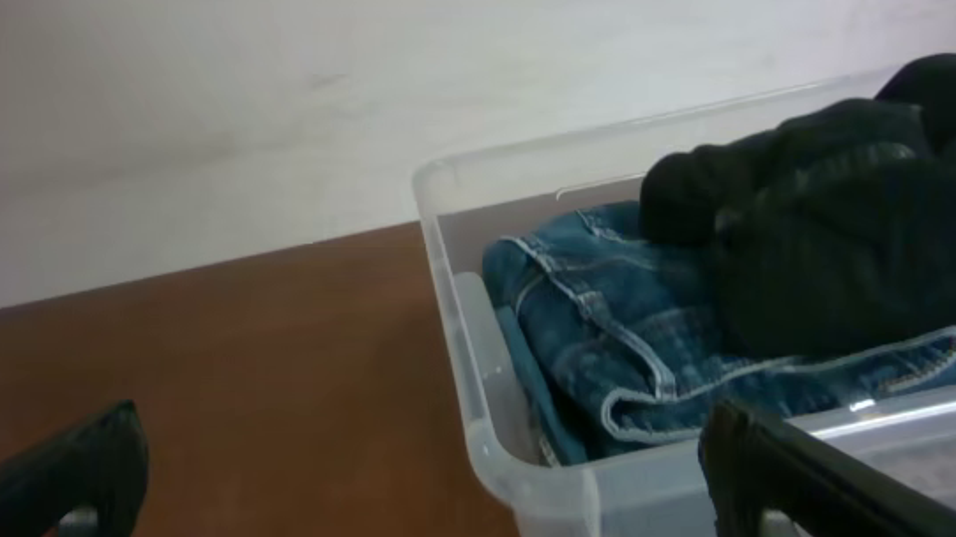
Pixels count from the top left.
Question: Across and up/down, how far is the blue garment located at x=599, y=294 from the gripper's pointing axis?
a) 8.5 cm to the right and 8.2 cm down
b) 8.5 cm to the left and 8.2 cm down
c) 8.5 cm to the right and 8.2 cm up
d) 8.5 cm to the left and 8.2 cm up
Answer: a) 8.5 cm to the right and 8.2 cm down

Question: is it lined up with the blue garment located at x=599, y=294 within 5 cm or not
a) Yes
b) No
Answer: b) No

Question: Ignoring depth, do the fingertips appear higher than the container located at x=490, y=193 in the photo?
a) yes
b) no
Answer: b) no

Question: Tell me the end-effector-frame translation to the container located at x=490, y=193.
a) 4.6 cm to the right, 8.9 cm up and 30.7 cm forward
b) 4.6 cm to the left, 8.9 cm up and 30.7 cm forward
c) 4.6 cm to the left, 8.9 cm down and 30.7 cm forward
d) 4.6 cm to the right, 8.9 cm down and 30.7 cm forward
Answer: d) 4.6 cm to the right, 8.9 cm down and 30.7 cm forward

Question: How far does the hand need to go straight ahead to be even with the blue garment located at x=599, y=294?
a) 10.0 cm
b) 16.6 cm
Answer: b) 16.6 cm

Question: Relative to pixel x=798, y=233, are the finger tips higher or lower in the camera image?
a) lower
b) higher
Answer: a) lower

